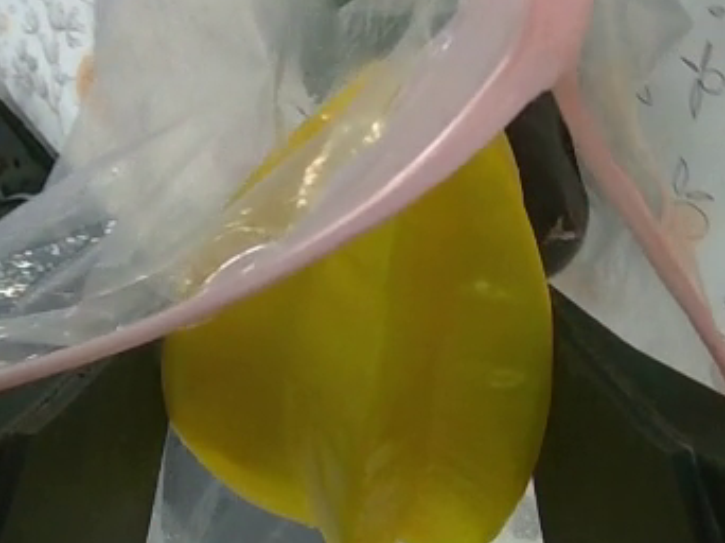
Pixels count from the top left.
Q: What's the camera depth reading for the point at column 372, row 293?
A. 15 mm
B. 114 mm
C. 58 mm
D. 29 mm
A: B
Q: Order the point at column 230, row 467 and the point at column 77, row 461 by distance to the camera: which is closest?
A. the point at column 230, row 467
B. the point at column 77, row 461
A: B
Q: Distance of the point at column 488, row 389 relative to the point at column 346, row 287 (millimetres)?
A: 26 mm
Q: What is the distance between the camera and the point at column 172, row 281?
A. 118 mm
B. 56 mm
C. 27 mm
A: A
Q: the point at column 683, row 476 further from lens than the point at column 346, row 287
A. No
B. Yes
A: A
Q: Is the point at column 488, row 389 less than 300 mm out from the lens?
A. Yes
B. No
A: A
